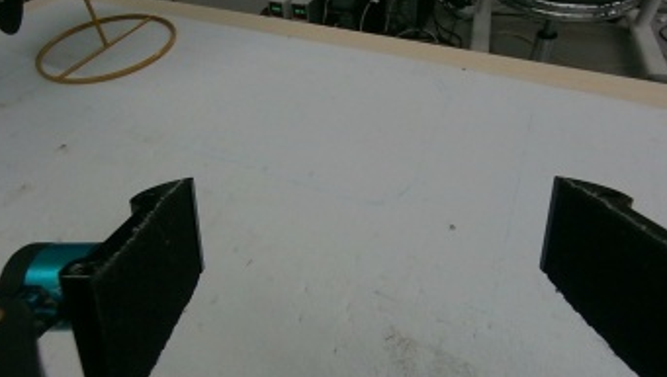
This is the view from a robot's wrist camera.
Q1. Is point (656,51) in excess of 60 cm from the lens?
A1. Yes.

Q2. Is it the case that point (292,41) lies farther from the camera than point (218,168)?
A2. Yes.

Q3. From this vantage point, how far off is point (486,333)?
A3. Looks like 22.8 cm.

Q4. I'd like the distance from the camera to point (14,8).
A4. That's 37.8 cm.

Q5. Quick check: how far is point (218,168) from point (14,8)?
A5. roughly 25.8 cm

